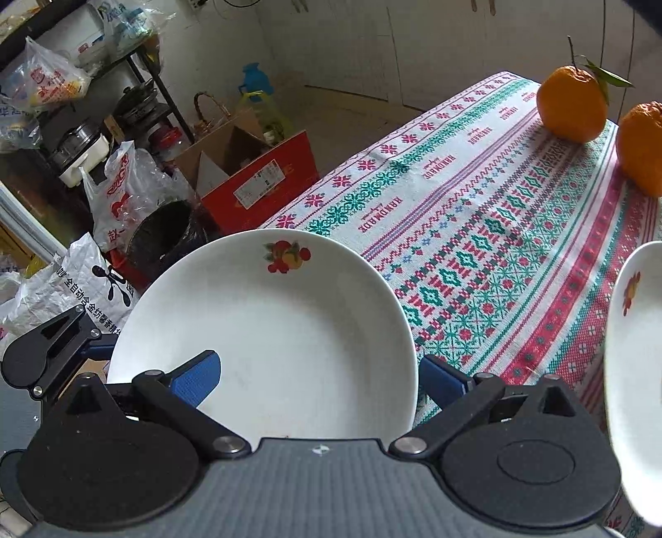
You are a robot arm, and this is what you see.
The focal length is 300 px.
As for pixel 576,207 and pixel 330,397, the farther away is pixel 576,207.
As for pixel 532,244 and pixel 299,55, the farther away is pixel 299,55.
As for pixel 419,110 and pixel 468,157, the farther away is pixel 419,110.
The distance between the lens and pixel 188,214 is 0.816 meters.
